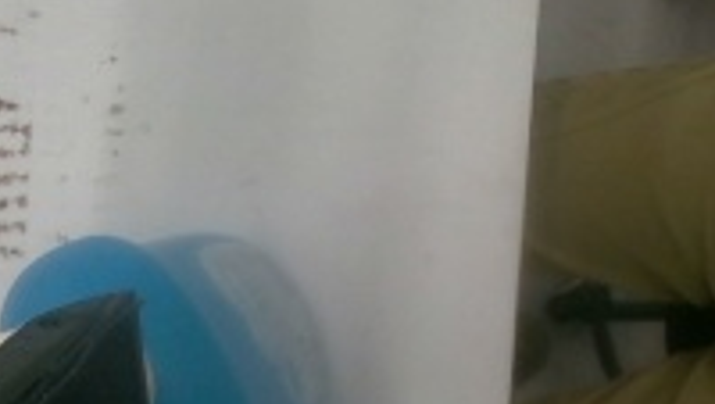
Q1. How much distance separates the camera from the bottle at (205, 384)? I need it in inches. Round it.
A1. about 7 in

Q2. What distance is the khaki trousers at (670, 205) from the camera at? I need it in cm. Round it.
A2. about 47 cm

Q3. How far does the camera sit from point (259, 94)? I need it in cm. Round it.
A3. about 36 cm

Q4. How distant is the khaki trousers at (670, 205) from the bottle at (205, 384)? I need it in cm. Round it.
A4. about 37 cm

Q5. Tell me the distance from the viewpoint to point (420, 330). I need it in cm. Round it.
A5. about 34 cm

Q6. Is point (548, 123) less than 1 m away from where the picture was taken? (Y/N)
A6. Y

